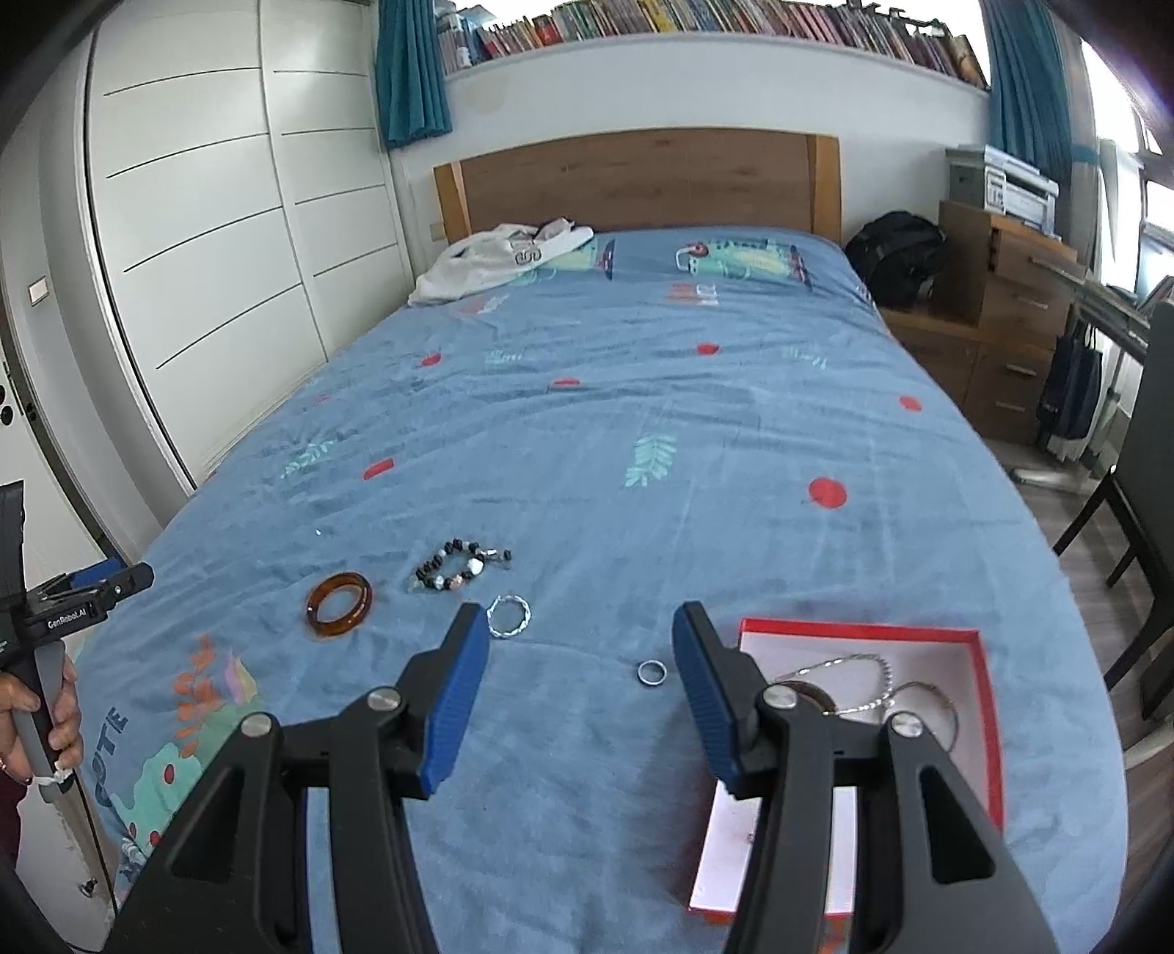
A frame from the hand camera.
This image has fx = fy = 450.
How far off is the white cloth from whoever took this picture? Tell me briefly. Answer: Estimated at 128 cm.
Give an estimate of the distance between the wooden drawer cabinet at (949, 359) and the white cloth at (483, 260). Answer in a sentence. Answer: It's about 160 cm.
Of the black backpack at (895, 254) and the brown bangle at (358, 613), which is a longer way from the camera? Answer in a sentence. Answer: The more distant is the black backpack.
